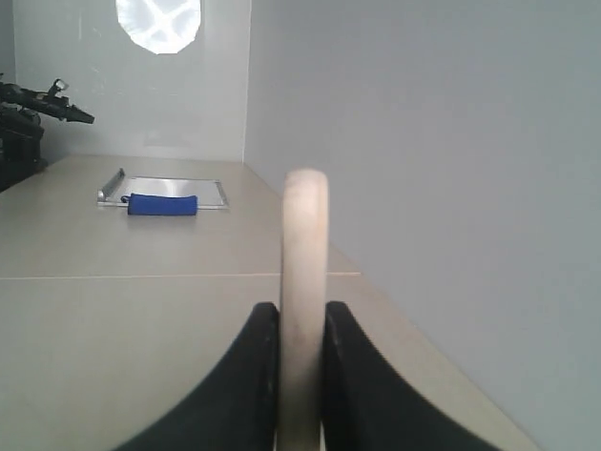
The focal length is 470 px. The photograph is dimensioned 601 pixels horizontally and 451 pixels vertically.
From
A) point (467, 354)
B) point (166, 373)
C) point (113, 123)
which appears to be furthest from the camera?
point (113, 123)

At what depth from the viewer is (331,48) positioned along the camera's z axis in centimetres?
96.6

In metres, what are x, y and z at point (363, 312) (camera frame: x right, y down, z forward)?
(0.086, 0.117, 0.643)

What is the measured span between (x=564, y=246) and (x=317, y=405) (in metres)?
0.36

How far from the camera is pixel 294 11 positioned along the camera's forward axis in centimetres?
128.4

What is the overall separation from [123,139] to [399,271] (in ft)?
5.19

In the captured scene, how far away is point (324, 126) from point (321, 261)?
92.0 cm

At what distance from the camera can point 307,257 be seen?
9.8 centimetres

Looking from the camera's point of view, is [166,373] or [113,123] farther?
[113,123]

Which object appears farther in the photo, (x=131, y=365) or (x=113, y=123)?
(x=113, y=123)

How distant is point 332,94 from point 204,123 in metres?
1.15

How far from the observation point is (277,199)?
1322 millimetres

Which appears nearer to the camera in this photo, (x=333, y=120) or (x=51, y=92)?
(x=333, y=120)

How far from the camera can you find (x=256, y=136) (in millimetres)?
1781

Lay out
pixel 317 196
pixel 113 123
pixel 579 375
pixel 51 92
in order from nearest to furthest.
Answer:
1. pixel 317 196
2. pixel 579 375
3. pixel 51 92
4. pixel 113 123

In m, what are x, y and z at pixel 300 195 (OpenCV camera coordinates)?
(0.000, -0.006, 0.097)

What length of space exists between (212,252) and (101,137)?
130.9cm

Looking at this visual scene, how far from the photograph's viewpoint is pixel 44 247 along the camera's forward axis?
0.78 meters

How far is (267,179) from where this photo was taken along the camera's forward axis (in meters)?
1.54

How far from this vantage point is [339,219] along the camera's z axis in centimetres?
89.6

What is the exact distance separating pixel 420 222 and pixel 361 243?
195 millimetres

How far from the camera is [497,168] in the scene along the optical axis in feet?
1.54

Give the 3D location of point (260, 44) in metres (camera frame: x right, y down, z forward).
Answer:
(-0.148, -0.678, 1.739)
